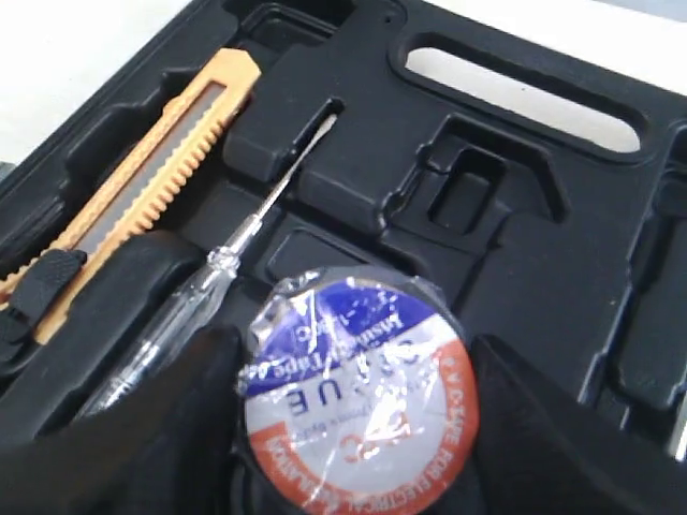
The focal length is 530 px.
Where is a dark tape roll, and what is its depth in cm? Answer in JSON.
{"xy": [349, 387], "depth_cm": 10.6}
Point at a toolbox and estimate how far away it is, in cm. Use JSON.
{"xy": [515, 247], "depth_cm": 17.0}
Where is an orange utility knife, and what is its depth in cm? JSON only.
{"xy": [151, 182], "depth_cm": 18.7}
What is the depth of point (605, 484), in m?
0.063
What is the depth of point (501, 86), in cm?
20.6
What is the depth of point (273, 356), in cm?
10.7
